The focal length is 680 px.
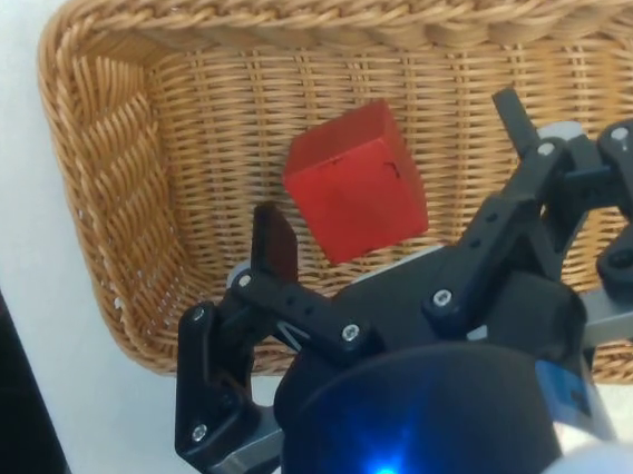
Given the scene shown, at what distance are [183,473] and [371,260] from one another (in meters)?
0.238

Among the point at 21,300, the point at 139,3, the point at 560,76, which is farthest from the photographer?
the point at 21,300

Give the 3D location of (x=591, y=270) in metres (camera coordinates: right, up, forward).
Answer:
(0.147, -0.018, 0.368)

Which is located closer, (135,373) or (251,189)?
(251,189)

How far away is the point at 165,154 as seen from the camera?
0.353m

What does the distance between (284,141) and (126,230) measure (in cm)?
9.1

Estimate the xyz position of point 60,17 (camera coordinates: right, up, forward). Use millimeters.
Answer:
(-101, 87, 272)

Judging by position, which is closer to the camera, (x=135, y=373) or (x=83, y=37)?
(x=83, y=37)

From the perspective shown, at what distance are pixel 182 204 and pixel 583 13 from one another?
0.212m

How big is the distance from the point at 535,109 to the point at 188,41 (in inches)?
6.44

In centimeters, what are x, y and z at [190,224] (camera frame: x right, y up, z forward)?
(-7.0, 0.7, 37.2)

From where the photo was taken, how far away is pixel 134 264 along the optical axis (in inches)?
13.62

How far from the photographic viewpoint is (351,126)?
31.0 centimetres

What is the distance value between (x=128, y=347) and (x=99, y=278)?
0.042 meters

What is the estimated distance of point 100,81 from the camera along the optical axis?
0.987 ft

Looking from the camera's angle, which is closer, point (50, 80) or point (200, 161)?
point (50, 80)

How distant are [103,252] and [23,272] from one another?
120 millimetres

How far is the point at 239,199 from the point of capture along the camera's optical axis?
36.1cm

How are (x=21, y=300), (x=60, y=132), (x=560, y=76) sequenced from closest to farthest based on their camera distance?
(x=60, y=132) → (x=560, y=76) → (x=21, y=300)

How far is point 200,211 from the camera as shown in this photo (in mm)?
368

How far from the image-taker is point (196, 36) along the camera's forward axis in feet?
0.959

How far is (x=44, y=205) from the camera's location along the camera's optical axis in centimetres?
38.9

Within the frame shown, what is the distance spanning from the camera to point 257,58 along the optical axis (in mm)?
322
